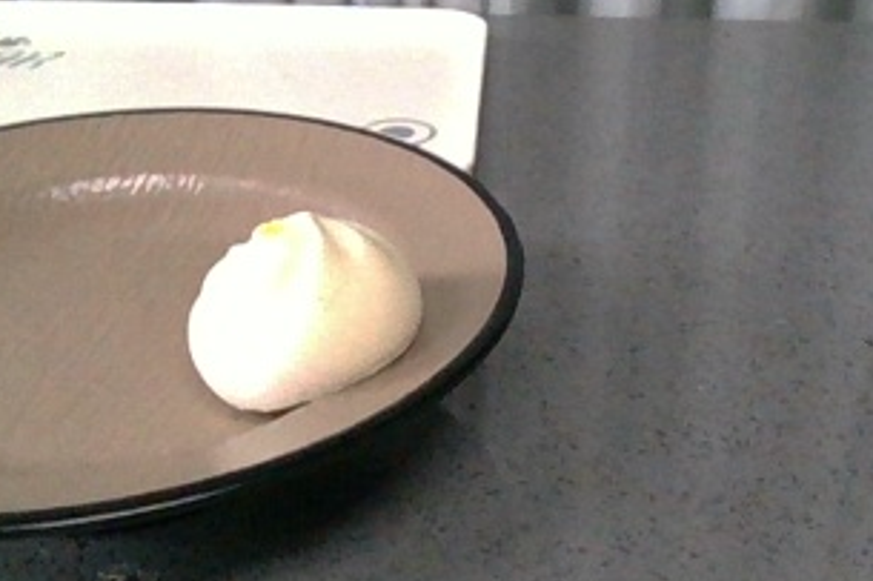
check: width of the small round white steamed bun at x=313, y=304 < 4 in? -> Yes.
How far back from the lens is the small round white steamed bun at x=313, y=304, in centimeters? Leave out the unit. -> 25.8
